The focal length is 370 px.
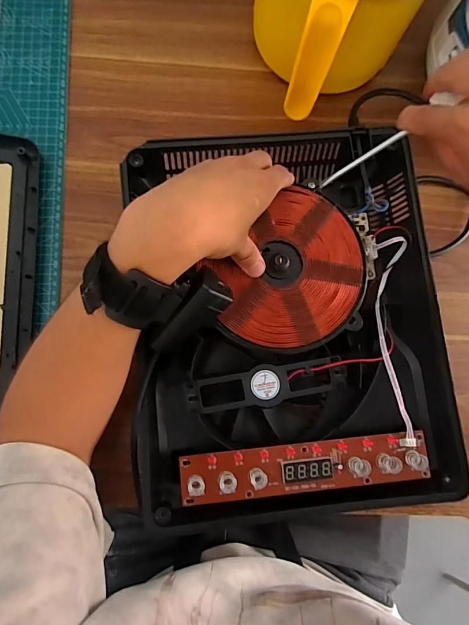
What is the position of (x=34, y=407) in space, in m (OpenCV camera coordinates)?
(-0.138, 0.066, 0.244)

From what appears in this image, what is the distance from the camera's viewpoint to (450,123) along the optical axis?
0.248 meters

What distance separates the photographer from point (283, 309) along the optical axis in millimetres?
331

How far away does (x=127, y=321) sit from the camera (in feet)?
0.760

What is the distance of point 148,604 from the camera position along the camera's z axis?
24.3cm

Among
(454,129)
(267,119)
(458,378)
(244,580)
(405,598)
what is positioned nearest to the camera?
(454,129)

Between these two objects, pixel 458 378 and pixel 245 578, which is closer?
pixel 245 578

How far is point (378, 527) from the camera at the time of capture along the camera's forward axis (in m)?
0.473

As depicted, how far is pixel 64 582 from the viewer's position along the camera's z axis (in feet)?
0.681

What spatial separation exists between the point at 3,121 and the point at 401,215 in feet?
1.380

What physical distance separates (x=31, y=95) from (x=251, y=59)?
0.243 meters

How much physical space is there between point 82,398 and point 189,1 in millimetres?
467

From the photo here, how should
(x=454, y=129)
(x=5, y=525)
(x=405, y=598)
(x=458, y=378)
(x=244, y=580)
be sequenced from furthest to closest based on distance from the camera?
(x=405, y=598) > (x=458, y=378) > (x=244, y=580) > (x=454, y=129) > (x=5, y=525)

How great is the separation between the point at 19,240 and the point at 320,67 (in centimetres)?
32.6

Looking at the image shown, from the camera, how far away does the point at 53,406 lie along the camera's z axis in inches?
9.73

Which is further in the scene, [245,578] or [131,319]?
[245,578]

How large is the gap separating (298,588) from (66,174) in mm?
468

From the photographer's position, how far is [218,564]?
0.333 meters

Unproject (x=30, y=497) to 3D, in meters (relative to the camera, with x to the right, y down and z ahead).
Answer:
(-0.136, 0.123, 0.232)

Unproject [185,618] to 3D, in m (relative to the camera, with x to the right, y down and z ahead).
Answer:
(-0.038, 0.233, 0.264)

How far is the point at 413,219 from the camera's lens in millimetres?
359

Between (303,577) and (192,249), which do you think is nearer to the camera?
(192,249)

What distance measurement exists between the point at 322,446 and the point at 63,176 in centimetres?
37.0
